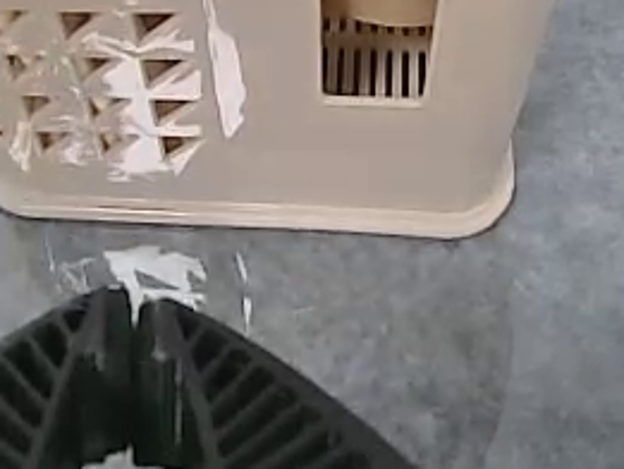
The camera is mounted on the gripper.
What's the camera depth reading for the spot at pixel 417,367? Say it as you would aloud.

twenty-six centimetres

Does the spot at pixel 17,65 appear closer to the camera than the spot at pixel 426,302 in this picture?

yes

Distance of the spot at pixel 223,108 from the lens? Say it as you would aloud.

twenty-four centimetres

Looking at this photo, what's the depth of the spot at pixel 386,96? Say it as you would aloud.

twenty-four centimetres

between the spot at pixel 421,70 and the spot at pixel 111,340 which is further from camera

the spot at pixel 421,70

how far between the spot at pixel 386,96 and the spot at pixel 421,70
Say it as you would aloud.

one centimetre

